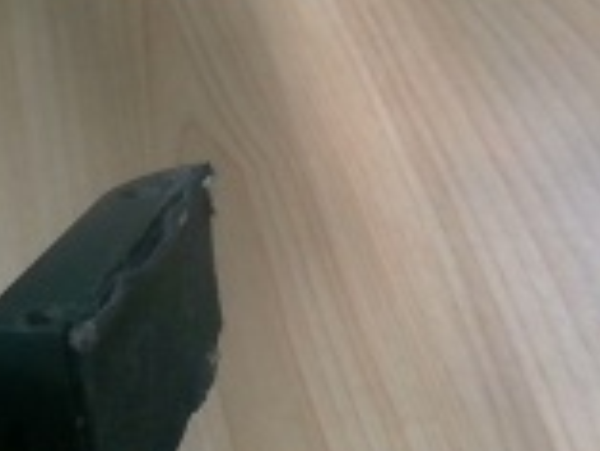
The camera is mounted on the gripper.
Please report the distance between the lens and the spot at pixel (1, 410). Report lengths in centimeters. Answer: Its depth is about 7.1 centimeters.
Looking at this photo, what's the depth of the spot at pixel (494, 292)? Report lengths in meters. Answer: About 0.201 meters.
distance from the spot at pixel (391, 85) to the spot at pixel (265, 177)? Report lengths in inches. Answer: Looks like 1.8 inches.
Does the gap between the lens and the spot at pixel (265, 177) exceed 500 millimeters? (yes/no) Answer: no
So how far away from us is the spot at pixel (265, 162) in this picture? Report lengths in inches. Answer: Somewhere near 9.2 inches.
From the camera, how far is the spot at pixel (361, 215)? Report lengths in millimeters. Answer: Looks like 220 millimeters.
